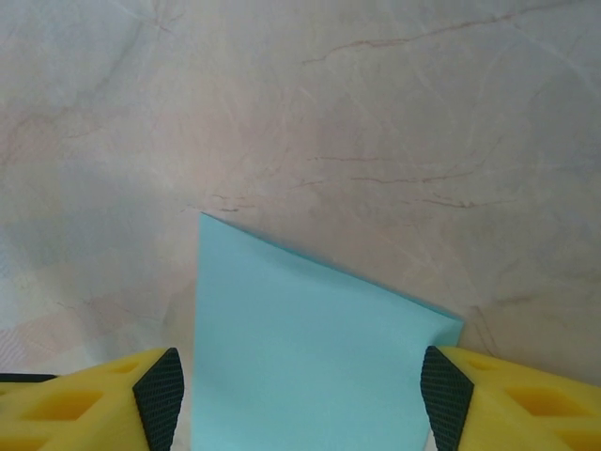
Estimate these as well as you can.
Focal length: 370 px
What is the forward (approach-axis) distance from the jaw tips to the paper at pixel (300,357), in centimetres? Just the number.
2.2
